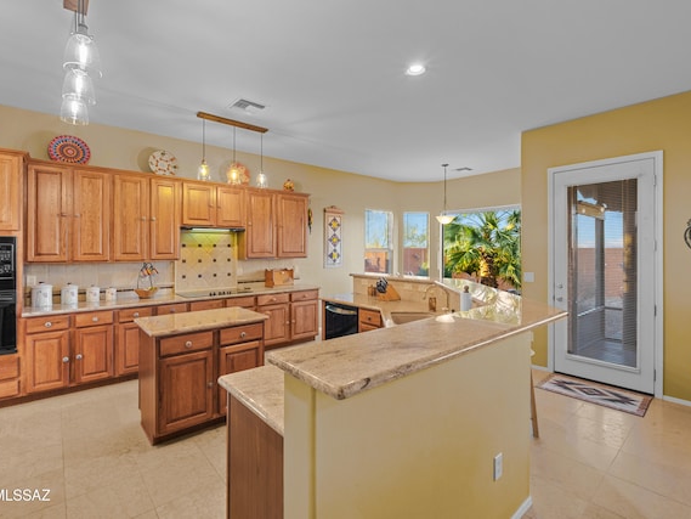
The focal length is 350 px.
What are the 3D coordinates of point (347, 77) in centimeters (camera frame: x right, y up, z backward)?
(2, 152, -294)

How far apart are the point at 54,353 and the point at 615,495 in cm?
453

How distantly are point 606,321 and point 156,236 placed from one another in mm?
5062

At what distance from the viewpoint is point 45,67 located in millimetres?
2727

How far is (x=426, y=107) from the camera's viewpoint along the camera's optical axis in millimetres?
3572

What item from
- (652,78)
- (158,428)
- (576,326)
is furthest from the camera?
(576,326)

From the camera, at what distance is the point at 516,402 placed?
1772 millimetres

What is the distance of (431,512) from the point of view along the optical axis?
4.17ft

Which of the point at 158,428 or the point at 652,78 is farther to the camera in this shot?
the point at 652,78

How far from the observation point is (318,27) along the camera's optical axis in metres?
2.28

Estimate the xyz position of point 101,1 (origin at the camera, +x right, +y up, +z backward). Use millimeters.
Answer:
(-1431, 1508, -2003)

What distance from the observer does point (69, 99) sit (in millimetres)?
1896

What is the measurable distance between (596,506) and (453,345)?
66.7 inches

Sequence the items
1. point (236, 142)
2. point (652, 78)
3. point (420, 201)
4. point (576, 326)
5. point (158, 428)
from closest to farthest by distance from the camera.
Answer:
point (158, 428)
point (652, 78)
point (576, 326)
point (236, 142)
point (420, 201)

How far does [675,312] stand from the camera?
11.0 feet

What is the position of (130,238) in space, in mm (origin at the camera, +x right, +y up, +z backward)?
(-2432, 235, -3880)

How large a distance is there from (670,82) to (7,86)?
5.76m

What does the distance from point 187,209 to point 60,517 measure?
319 centimetres

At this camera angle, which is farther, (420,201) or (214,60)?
(420,201)

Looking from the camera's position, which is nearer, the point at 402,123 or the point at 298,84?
the point at 298,84

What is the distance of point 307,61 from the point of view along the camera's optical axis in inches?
106

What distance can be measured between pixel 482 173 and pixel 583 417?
14.7 feet

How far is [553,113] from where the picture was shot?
12.3ft
